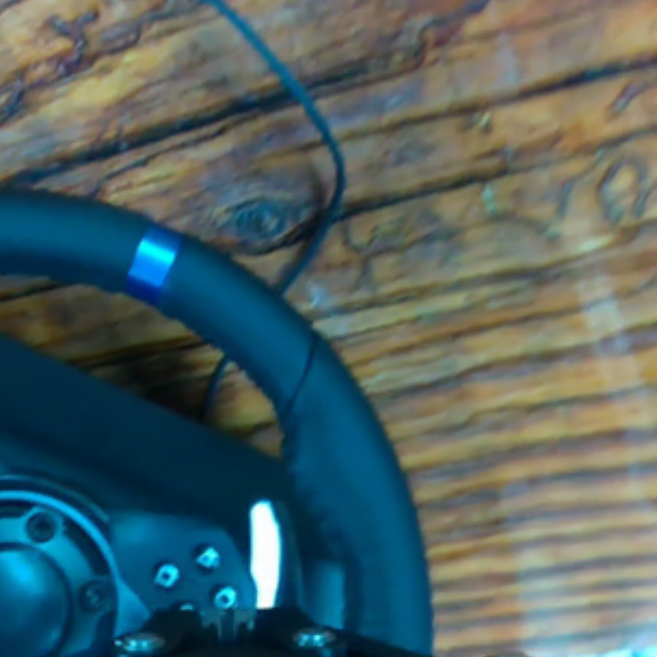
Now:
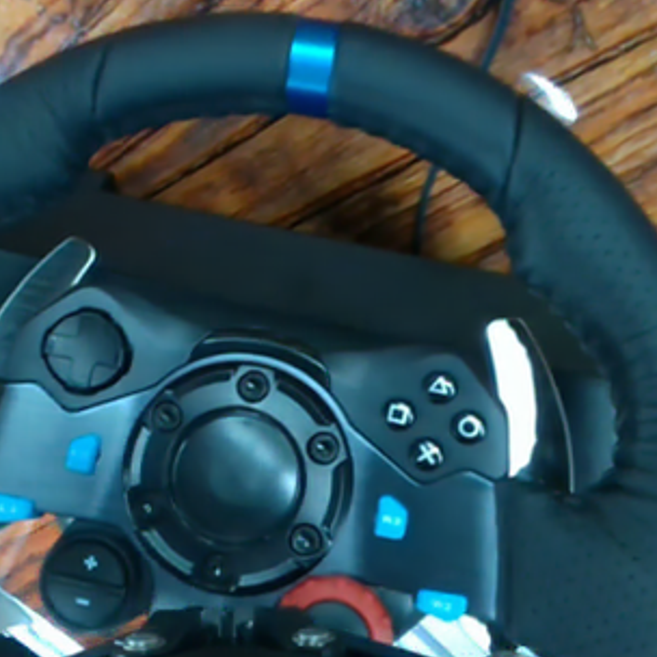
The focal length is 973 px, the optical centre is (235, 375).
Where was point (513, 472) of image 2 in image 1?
hidden
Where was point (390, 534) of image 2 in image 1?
out of view
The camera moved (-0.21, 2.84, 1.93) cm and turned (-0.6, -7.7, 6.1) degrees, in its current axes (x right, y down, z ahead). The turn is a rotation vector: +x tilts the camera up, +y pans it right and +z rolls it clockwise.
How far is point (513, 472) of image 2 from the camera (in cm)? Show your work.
Match in image 1: hidden, so can't triangulate
Depth by eye ≈ 28.5 cm
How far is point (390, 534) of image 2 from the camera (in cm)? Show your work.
Match in image 1: out of view, so can't triangulate
Depth by eye ≈ 28.1 cm
